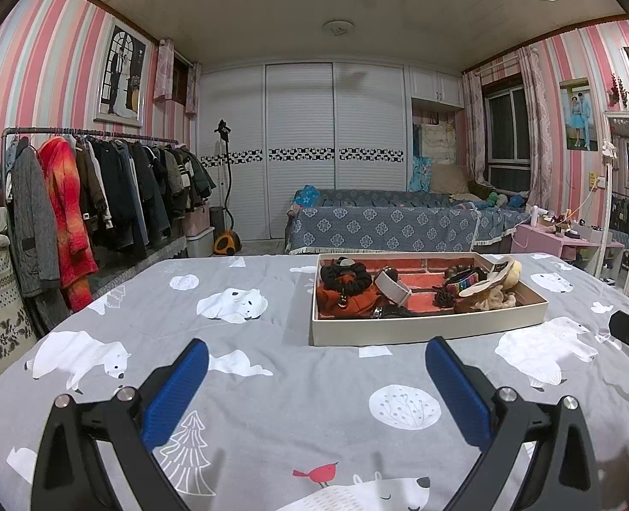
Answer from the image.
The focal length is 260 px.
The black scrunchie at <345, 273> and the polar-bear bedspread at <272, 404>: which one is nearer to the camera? the polar-bear bedspread
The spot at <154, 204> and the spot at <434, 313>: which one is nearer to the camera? the spot at <434, 313>
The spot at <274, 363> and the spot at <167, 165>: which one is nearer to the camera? the spot at <274, 363>
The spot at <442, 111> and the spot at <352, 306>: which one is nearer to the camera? the spot at <352, 306>
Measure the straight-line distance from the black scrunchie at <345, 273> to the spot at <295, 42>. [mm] roughly 3504 mm
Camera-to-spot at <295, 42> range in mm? roughly 2529 mm
